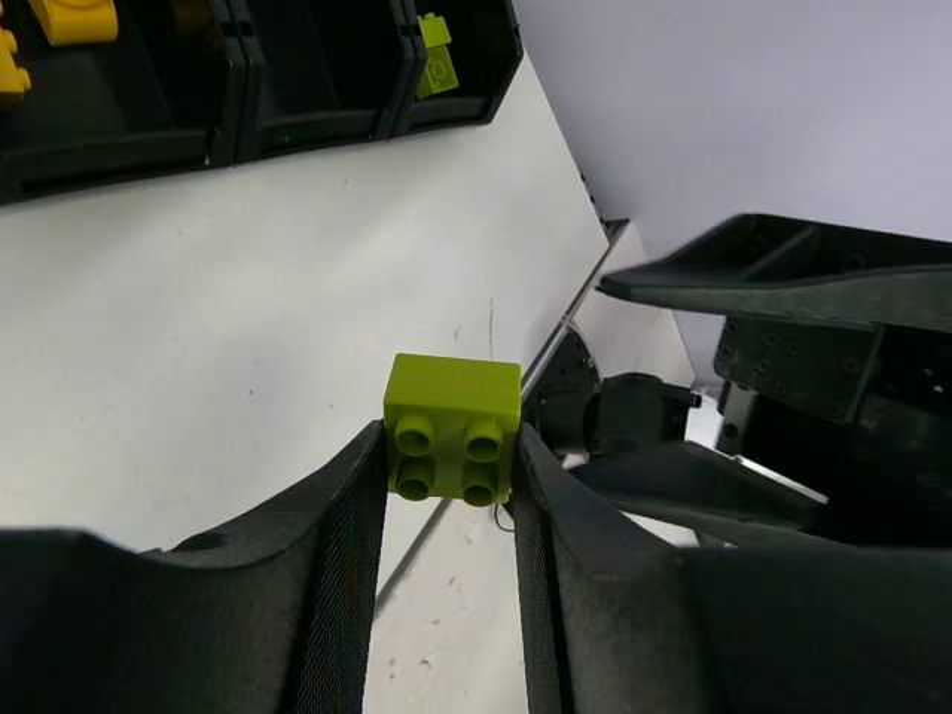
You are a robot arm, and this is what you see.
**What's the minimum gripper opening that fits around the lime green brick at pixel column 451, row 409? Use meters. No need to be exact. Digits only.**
0.03

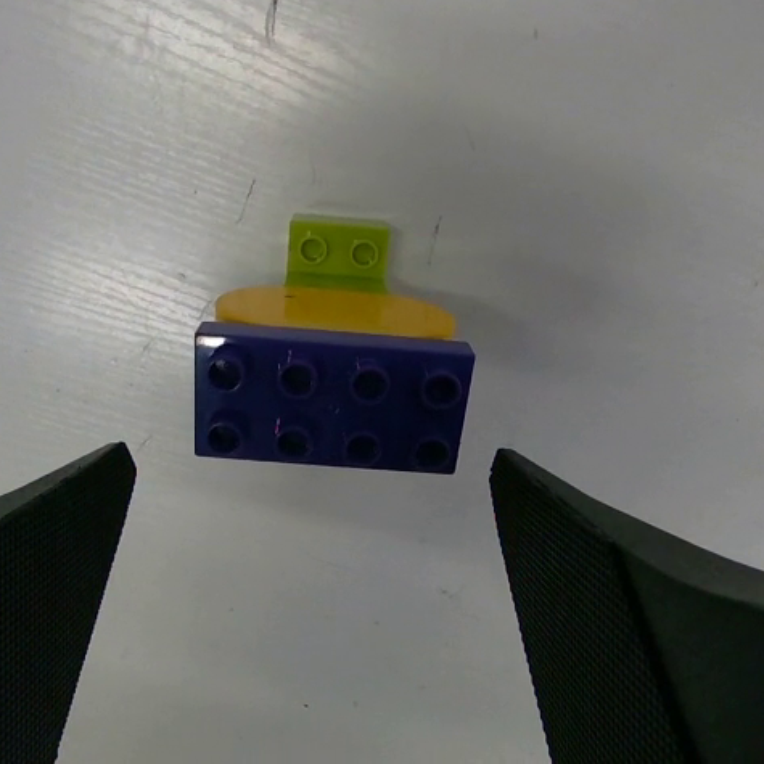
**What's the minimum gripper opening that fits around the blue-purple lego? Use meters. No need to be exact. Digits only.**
0.03

